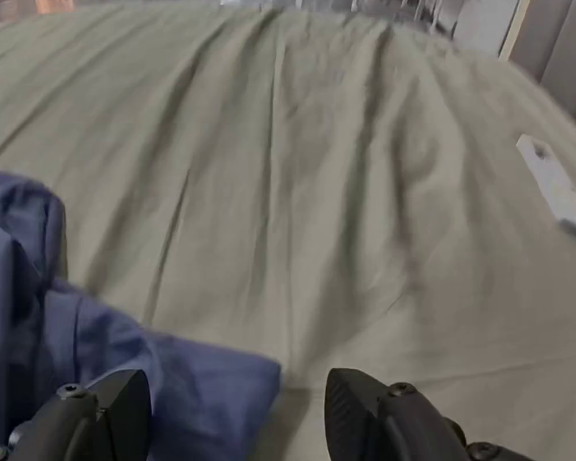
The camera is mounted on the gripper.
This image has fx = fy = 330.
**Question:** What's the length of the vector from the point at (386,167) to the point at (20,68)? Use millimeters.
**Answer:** 508

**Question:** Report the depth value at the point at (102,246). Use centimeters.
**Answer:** 17.8

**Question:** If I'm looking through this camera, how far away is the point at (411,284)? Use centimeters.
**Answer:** 19.4

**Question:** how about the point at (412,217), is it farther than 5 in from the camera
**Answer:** yes

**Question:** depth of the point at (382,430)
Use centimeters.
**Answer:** 7.2

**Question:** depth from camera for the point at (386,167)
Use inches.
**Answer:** 10.4

